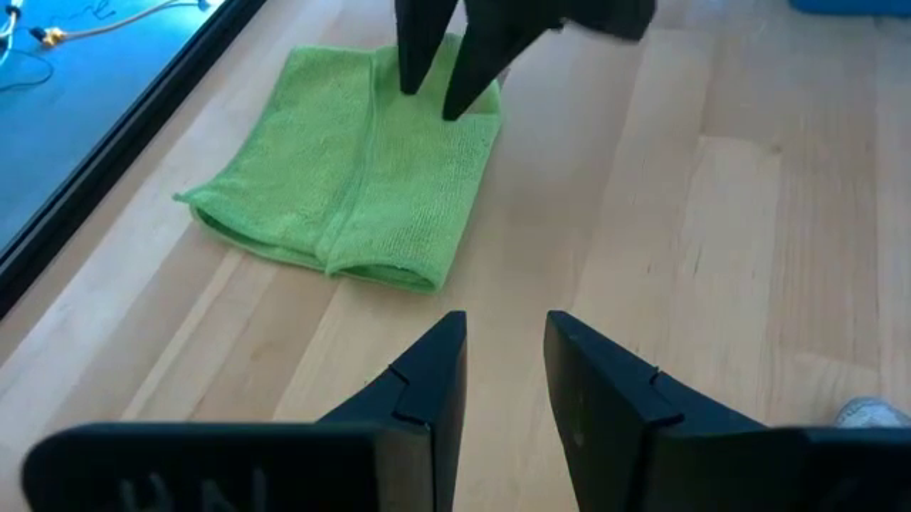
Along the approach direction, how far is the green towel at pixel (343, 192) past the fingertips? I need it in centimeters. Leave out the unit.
22.5
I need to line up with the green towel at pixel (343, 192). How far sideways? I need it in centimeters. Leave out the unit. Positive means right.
-9.3
